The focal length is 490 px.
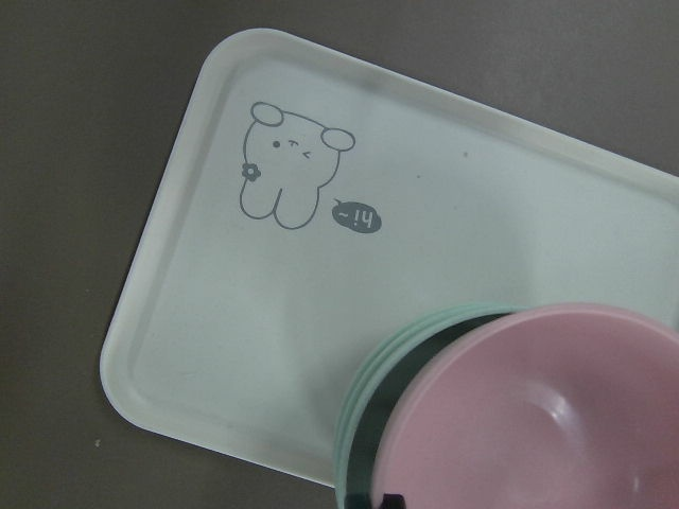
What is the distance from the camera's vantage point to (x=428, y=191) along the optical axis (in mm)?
278

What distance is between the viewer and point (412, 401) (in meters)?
0.187

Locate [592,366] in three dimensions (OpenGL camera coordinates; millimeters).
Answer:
(106, -46, -207)

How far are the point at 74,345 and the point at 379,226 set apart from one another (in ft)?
0.577

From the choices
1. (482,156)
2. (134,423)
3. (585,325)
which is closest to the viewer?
(585,325)

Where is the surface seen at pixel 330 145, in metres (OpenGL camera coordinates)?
(-0.005, 0.062, -0.274)

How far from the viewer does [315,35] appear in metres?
0.275

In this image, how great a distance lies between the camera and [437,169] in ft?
0.913

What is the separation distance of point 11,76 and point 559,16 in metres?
0.307

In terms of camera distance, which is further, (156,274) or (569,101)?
(569,101)

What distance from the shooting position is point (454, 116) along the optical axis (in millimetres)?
279

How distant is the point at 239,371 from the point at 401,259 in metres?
0.108

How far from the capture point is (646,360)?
0.198m

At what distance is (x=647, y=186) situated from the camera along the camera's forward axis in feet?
0.935

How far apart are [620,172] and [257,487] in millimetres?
271

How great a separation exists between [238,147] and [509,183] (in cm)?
15.4

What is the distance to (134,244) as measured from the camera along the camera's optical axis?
0.872 ft

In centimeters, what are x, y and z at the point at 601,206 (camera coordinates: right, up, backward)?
(15.1, 3.0, -28.5)

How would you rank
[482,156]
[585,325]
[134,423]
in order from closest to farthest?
[585,325] < [134,423] < [482,156]

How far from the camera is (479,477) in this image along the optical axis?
0.219 meters

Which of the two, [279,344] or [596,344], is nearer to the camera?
[596,344]

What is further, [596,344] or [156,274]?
[156,274]

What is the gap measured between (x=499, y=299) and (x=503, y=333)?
8.5cm
